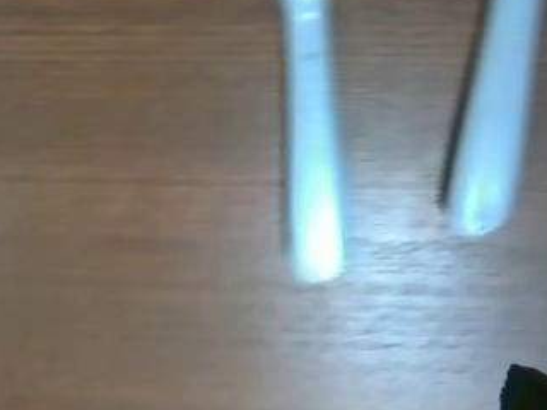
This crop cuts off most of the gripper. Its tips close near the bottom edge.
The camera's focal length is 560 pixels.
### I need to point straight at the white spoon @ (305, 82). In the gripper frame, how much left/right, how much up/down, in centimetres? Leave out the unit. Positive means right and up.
3.1, 3.2

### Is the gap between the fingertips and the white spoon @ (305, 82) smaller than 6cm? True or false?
false

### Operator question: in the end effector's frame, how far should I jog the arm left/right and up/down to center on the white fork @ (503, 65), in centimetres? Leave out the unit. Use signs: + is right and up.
9.1, 3.8

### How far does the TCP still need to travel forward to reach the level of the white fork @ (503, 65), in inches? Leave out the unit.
3.9

